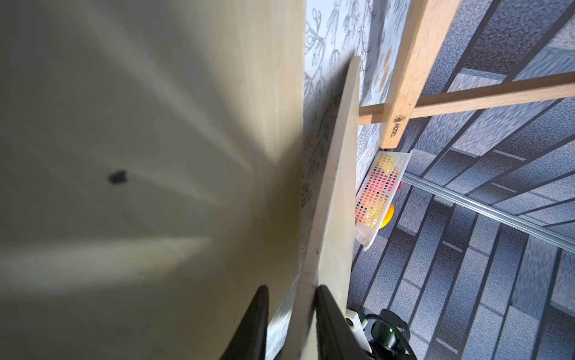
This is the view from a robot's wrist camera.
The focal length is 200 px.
- What is the range offset of the spot at (358,286) behind the spot at (374,148)? In centimeters, please. Answer in JSON.
- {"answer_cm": 26.8}
- What is the range offset of the spot at (380,214) behind the spot at (56,343)? In centimeters, please. Answer in JSON.
- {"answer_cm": 59.8}
- What is the range offset of the spot at (410,35) behind the spot at (195,161)? In centimeters, please. Answer in JSON.
- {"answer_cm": 8.3}
- How far away does the spot at (233,314) sit from the point where this was shot? In centimeters, please. Answer in JSON.
- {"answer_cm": 13.7}
- What's the 3D distance the spot at (233,314) to the spot at (374,148)? In centimeters, please. Answer in JSON.
- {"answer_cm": 58.4}
